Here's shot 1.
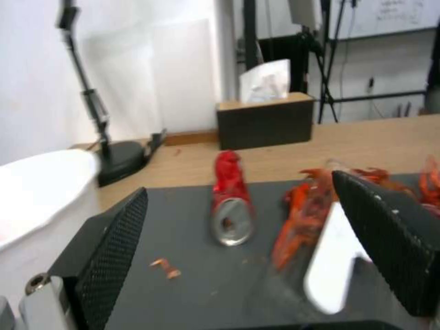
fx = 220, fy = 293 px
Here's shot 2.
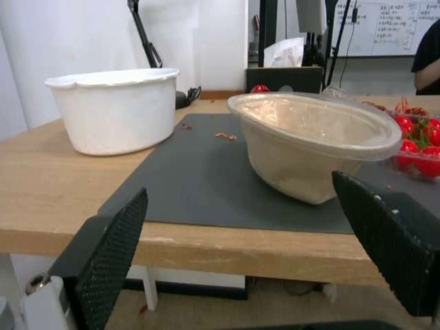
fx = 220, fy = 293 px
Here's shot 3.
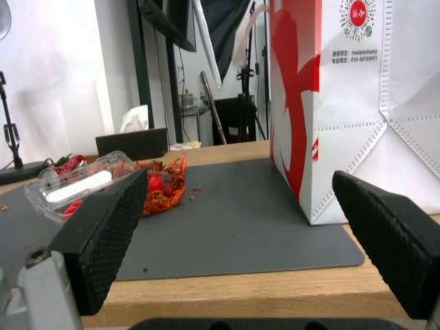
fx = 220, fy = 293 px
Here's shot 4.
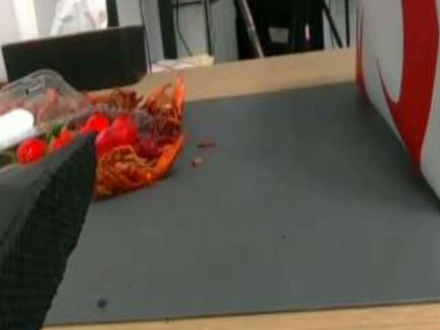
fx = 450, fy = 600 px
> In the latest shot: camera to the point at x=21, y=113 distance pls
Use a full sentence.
The camera is separated from the point at x=21, y=113 by 52.3cm.
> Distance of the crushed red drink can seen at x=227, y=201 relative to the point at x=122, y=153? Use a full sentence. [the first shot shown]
Measured point to point, the point at x=122, y=153 and the crushed red drink can seen at x=227, y=201 are 36.0cm apart.
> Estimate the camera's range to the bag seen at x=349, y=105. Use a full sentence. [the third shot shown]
The bag seen at x=349, y=105 is at a depth of 26.2cm.
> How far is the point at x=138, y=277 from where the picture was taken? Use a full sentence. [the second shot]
Relative to the camera, the point at x=138, y=277 sits at a depth of 119.9cm.
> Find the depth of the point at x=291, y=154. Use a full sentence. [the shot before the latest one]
Along the camera's viewing axis, the point at x=291, y=154 is 34.3cm out.
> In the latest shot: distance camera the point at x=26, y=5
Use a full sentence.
The point at x=26, y=5 is at a depth of 86.5cm.
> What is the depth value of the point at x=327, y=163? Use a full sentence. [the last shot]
The image puts the point at x=327, y=163 at a depth of 36.2cm.
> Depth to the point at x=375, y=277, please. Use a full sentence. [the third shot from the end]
The range from the camera to the point at x=375, y=277 is 18.4cm.
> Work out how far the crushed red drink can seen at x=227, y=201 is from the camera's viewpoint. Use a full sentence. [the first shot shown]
The image puts the crushed red drink can seen at x=227, y=201 at a depth of 29.2cm.
